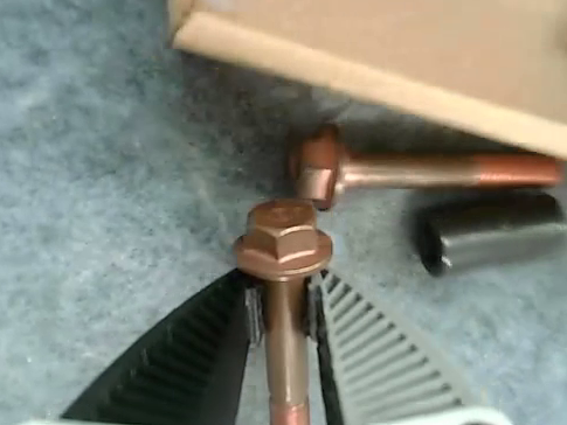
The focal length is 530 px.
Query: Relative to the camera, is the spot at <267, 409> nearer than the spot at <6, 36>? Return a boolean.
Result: False
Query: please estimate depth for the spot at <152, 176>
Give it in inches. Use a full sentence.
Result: From the viewpoint of this photo, the spot at <152, 176> is 5.0 in away.
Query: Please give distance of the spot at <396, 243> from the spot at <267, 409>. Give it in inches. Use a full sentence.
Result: distance from the spot at <396, 243> to the spot at <267, 409> is roughly 2.3 in
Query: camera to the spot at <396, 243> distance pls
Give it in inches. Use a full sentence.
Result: The camera sees the spot at <396, 243> at a depth of 5.7 in.
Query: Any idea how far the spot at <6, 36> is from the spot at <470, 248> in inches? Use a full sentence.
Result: The estimated distance from the spot at <470, 248> to the spot at <6, 36> is 4.7 in.
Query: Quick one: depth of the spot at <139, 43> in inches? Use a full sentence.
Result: The estimated depth of the spot at <139, 43> from the camera is 4.7 in.
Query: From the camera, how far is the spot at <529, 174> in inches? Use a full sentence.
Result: Seen from the camera, the spot at <529, 174> lies at a depth of 5.6 in.
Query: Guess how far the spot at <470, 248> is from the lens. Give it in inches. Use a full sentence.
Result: The spot at <470, 248> is at a depth of 5.4 in.
